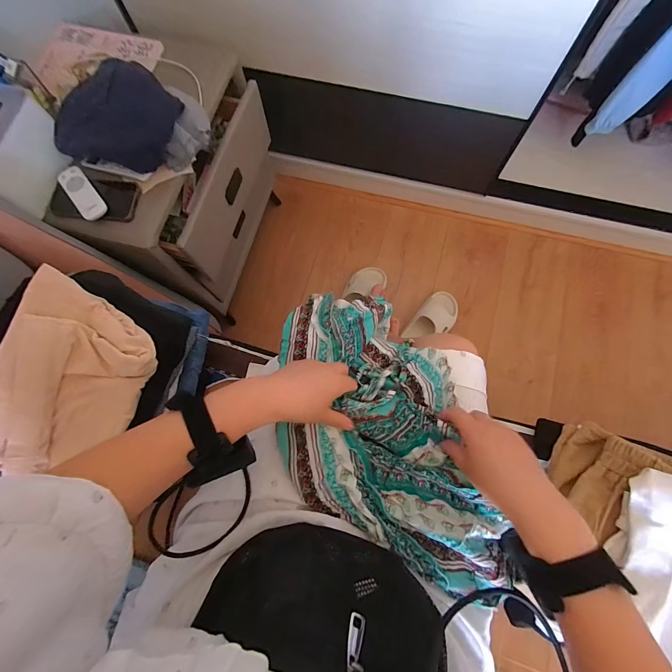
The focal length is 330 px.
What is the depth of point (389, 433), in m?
0.384
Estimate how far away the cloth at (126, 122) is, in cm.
58.0
